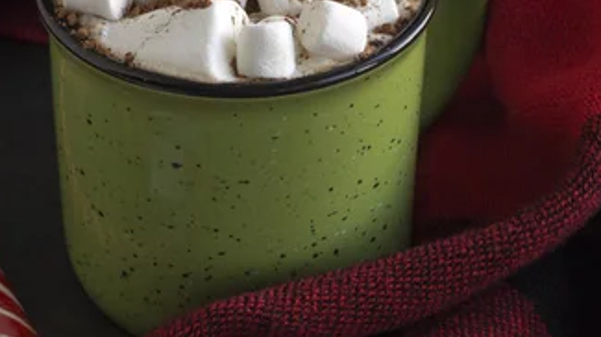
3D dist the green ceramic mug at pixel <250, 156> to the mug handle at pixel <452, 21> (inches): 3.4
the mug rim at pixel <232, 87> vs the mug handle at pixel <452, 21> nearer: mug rim
